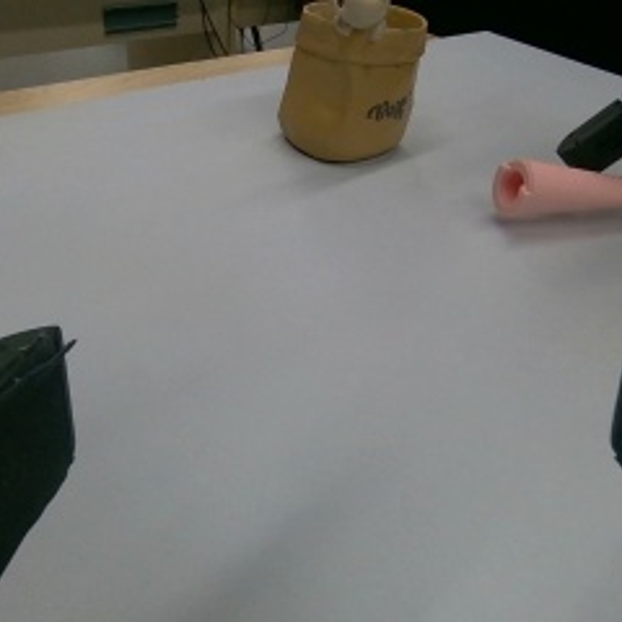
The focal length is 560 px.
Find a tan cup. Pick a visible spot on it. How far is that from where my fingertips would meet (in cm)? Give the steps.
Where the fingertips would meet: at (330, 348), depth ~ 11.4 cm
Tan cup: at (345, 110), depth ~ 32.4 cm
Ahead = object depth - fingertip depth = 32.4 - 11.4 = 21.0 cm
Right of the fingertips ~ 2.7 cm
Down from the fingertips ~ -12.4 cm
Straight-line distance = sqrt(ahead**2 + right**2 + down**2) = sqrt(21.0**2 + 2.7**2 + (-12.4)**2) = 24.5 cm
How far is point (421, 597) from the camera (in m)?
0.151
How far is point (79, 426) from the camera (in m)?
0.183
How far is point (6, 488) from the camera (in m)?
0.069
